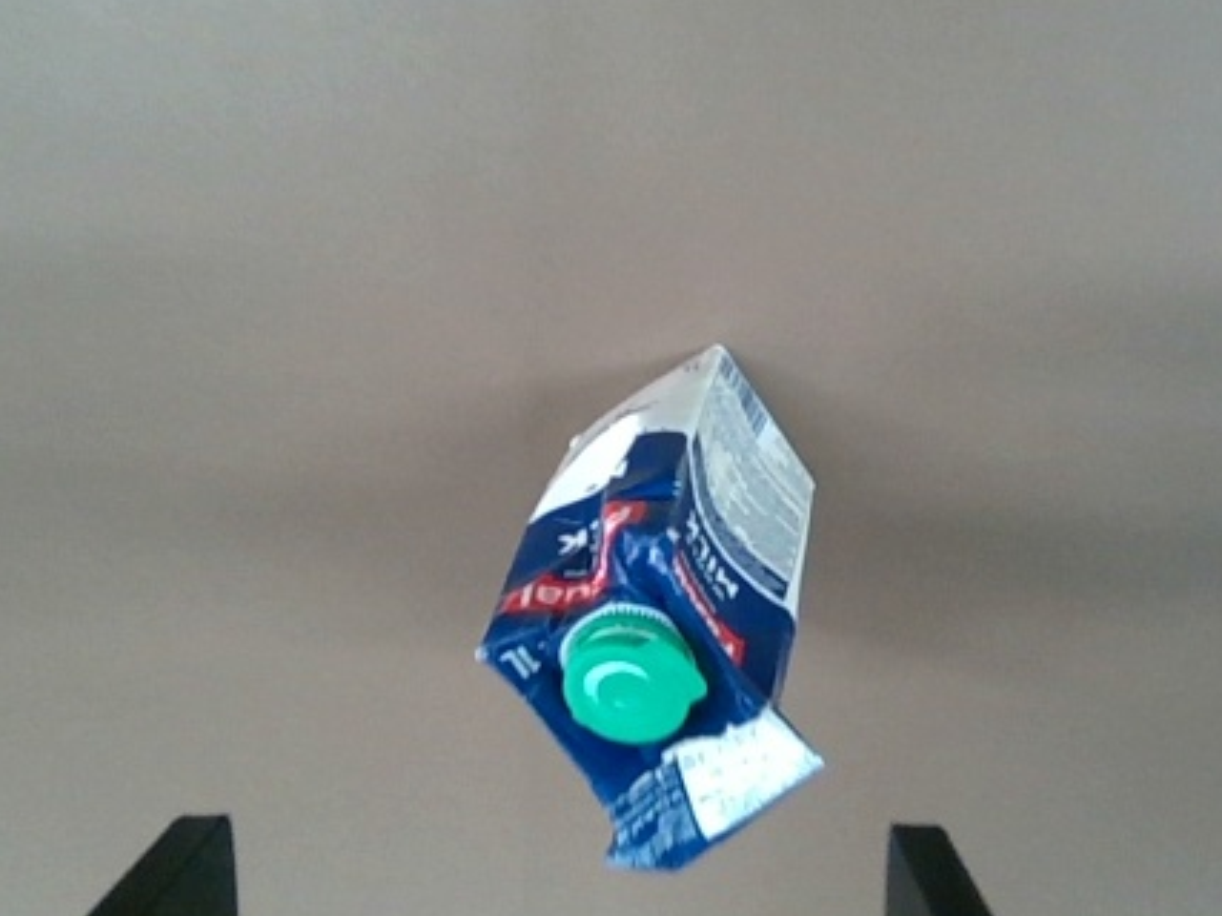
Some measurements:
<question>Distance of the green cap from the lens (cm)? Number only.</question>
<answer>27.0</answer>
<question>What's the minimum gripper opening that fits around the green cap (cm)? Number only.</question>
<answer>3.4</answer>
